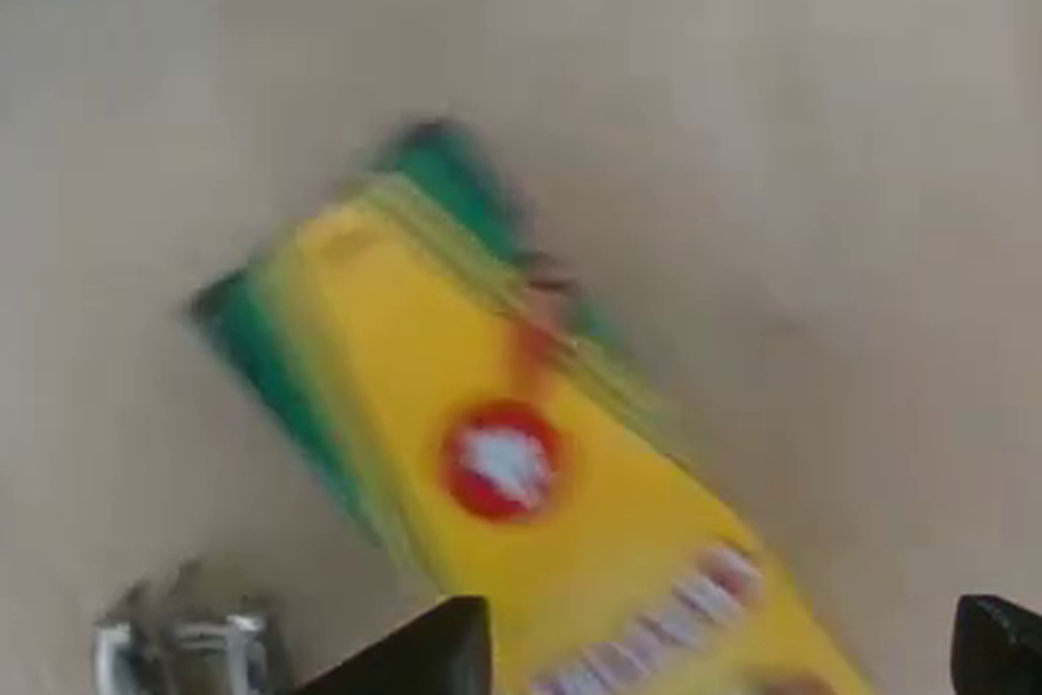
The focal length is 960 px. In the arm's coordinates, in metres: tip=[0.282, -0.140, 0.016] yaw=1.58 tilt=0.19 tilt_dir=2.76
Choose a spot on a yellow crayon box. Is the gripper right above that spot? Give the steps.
Yellow crayon box: at (551, 628)
Where the gripper would land: (708, 601)
Offset right in the picture: about -0.019 m
Offset up in the picture: about -0.003 m
Picture right, in the arm's axes = (cos(yaw), sin(yaw)) = (cos(1.58), sin(1.58)) = (-0.009, 1.000)
Picture up, in the arm's axes = (-sin(yaw), cos(yaw)) = (-1.000, -0.009)
Move = offset right * picture right + offset up * picture up = -0.019 * (-0.009, 1.000) + (-0.003) * (-1.000, -0.009) = (0.003, -0.019) m
Goal = tip + move = (0.282, -0.140) + (0.003, -0.019) = (0.285, -0.159) m
Distance to move = sqrt(0.003^2 + (-0.019)^2) = 0.019 m
Lined up (within 0.02 m)? 0.019 < 0.02, so yes
